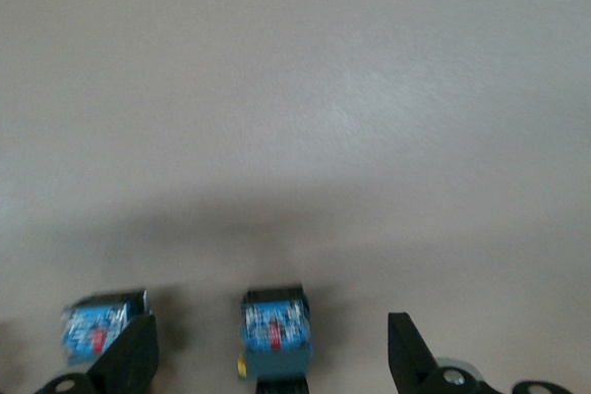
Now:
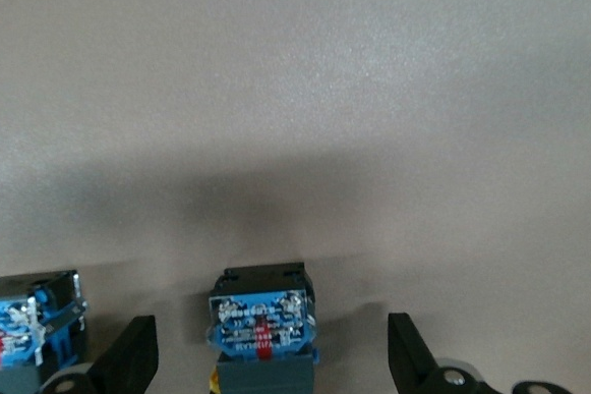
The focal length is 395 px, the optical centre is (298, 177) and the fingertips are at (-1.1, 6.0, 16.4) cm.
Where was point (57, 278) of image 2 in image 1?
[136, 293]
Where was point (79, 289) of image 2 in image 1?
[147, 302]
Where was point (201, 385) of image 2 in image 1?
[234, 369]
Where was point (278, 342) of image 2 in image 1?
[285, 340]
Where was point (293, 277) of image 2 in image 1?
[294, 292]
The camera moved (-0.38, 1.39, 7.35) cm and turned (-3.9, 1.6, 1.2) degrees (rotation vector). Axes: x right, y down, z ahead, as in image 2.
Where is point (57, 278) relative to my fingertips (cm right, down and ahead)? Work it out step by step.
In image 1: (136, 293)
Lens distortion: small
Without the rotation = (136, 293) rotated by (3.9, -1.6, -1.2) degrees = (128, 269)
Shift in x = 128 - 57 = 71 px
Pixels from centre = 128 - 298 = -170 px
Depth = (focal length * move right - pixels from centre * move ahead) / shift = (395 * (-0.38) - (-170) * 7.35) / 71 = (-150.1 - (-1249.5)) / 71 = 1099.4 / 71 = 15.5 cm
Right of the camera = (x - centre x) * depth / focal length = (57 - 298) * 15.5 / 395 = -9.5 cm
Down from the camera = (y - centre y) * depth / focal length = (278 - 177) * 15.5 / 395 = 4.0 cm
Offset = (right, down, depth) - fingertips = (-9.5, 4.0, 15.5) - (-1.1, 6.0, 16.4) = (-8.4, -2.0, -0.9) cm
Is that point where the fingertips would close? no
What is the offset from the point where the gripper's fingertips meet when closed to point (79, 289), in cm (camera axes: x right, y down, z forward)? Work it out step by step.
In image 1: (147, 302)
Lens distortion: small
Without the rotation = (147, 302) rotated by (3.9, -1.6, -1.2) degrees = (140, 277)
Shift in x = 140 - 79 = 61 px
Pixels from centre = 140 - 298 = -158 px
Depth = (focal length * move right - pixels from centre * move ahead) / shift = (395 * (-0.38) - (-158) * 7.35) / 61 = (-150.1 - (-1161.3)) / 61 = 1011.2 / 61 = 16.6 cm
Right of the camera = (x - centre x) * depth / focal length = (79 - 298) * 16.6 / 395 = -9.2 cm
Down from the camera = (y - centre y) * depth / focal length = (289 - 177) * 16.6 / 395 = 4.7 cm
Offset = (right, down, depth) - fingertips = (-9.2, 4.7, 16.6) - (-1.1, 6.0, 16.4) = (-8.1, -1.3, 0.2) cm
Is that point where the fingertips would close? no
